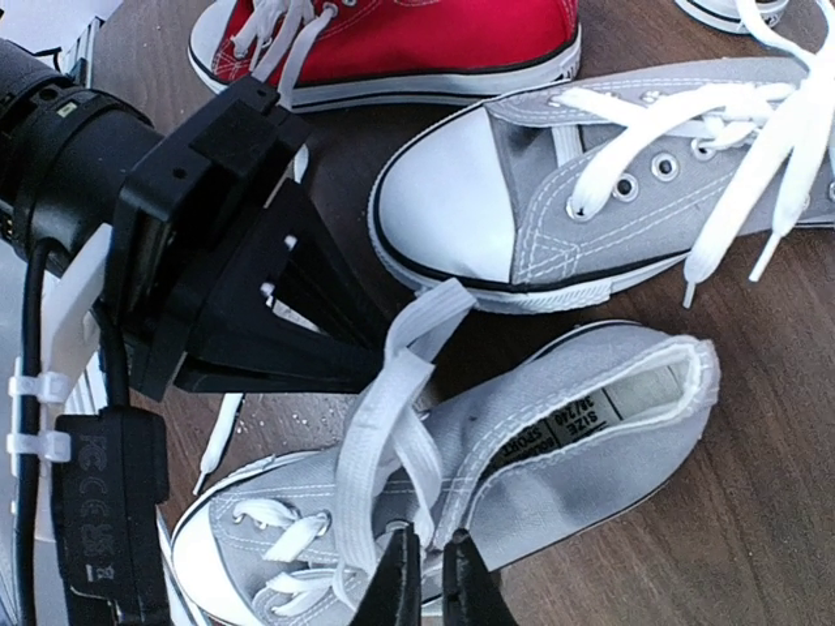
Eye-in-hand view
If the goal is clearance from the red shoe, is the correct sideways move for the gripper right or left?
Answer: Right
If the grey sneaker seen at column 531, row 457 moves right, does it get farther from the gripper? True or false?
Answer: True
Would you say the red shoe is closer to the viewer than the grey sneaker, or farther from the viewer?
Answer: Farther
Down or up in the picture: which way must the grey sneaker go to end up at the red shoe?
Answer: Up
